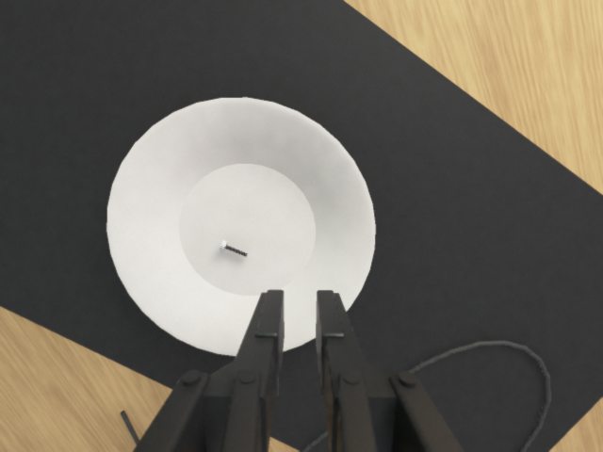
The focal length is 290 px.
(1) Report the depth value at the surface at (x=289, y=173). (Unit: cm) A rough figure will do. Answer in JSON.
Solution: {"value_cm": 18}
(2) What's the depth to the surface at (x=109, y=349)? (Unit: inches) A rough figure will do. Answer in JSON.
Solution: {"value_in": 8}
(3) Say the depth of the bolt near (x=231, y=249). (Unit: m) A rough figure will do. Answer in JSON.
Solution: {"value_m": 0.18}
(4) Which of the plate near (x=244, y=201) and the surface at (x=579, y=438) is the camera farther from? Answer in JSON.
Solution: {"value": "surface at (x=579, y=438)"}
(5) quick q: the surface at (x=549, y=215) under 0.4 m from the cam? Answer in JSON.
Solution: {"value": true}
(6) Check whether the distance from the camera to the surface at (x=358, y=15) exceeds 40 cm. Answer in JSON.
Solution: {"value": false}
